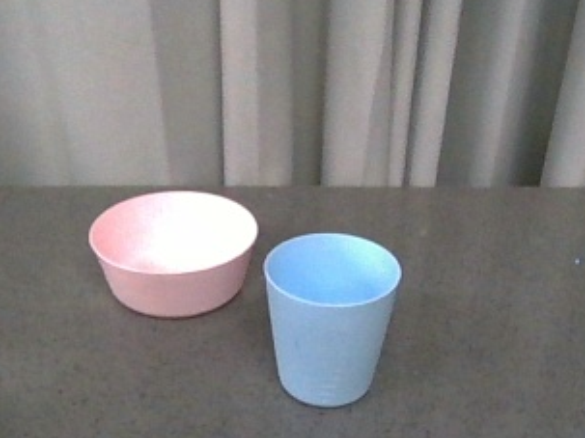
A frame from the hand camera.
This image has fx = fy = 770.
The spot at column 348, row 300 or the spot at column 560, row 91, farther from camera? The spot at column 560, row 91.
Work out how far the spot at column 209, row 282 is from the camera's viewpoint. 51.9 centimetres.
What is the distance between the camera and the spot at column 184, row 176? 72.6 centimetres.
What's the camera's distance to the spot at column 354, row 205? 70.5 centimetres.
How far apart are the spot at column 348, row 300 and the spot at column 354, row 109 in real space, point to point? 25.2 centimetres.
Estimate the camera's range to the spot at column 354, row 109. 68.4 centimetres.
